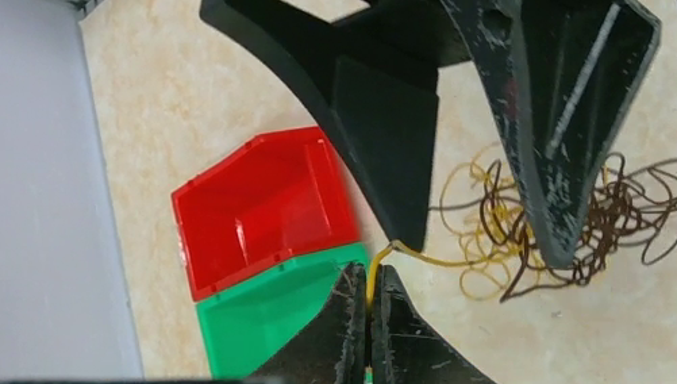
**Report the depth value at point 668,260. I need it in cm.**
About 41.1 centimeters.

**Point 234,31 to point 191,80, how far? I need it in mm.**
About 564 millimeters.

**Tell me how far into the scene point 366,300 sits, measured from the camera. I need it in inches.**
About 4.5 inches.

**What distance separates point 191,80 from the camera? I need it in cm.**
About 74.1 centimeters.

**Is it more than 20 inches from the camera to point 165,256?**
Yes.

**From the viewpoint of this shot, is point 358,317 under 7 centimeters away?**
No.

